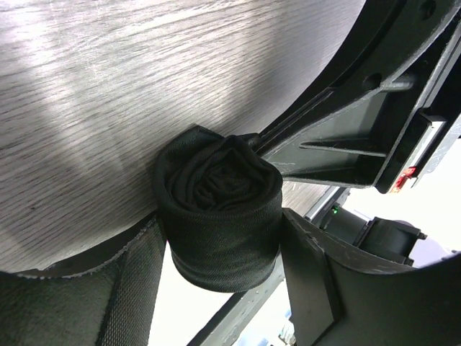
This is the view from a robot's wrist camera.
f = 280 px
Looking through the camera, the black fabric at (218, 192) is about one hundred twenty-six millimetres away.
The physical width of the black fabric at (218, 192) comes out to fifty-two millimetres.
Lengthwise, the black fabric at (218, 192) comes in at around seventy-six millimetres.
